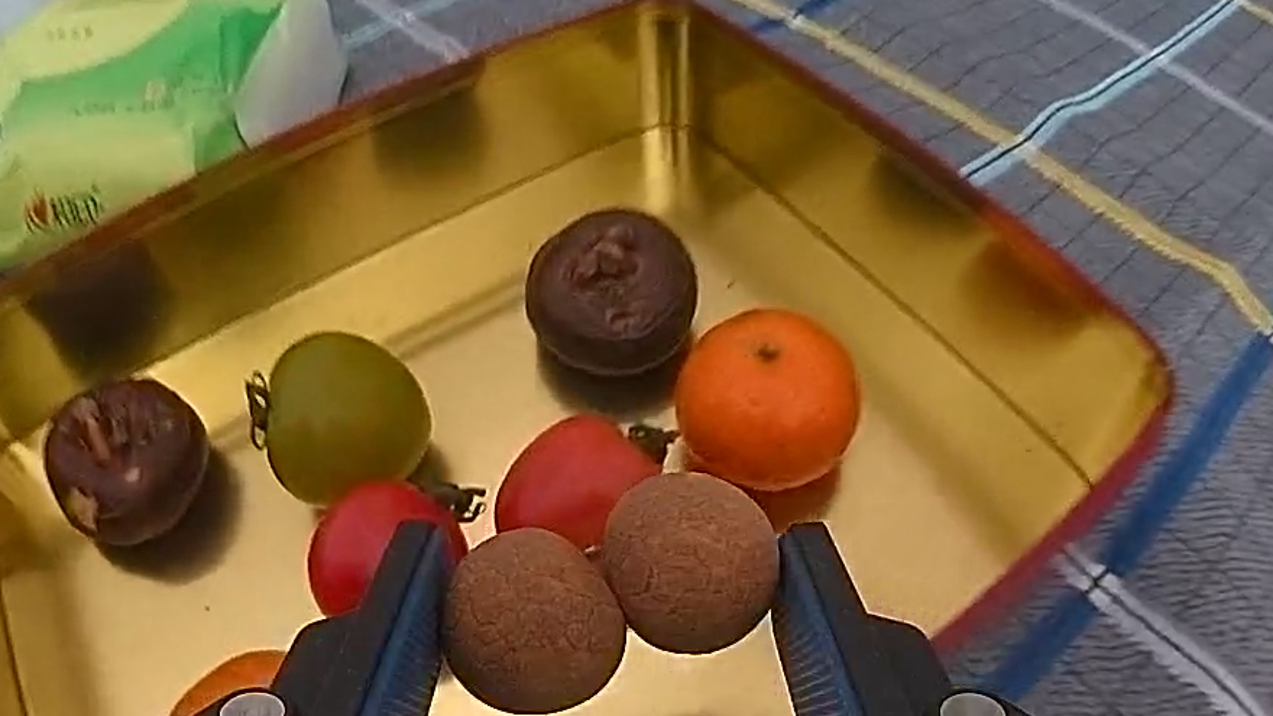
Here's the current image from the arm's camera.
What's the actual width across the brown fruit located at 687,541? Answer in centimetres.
Something like 2.3 cm.
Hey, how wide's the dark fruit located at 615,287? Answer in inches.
About 1.5 in across.
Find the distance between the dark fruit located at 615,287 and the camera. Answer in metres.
It's roughly 0.201 m from the lens.
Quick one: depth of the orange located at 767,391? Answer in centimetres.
Close to 17.2 cm.
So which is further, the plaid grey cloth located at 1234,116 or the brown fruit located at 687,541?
I'd go with the plaid grey cloth.
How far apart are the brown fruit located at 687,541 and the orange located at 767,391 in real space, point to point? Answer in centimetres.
Estimated: 6.5 cm.
